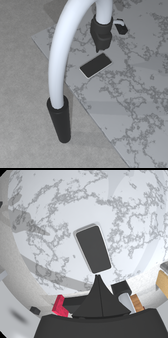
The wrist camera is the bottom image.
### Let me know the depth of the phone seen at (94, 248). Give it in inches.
Estimated at 8.3 in.

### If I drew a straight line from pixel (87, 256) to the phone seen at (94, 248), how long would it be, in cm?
About 3.0 cm, straight-line.

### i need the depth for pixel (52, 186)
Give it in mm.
Roughly 152 mm from the viewpoint.

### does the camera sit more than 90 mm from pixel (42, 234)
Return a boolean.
true

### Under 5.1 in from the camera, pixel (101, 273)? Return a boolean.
false

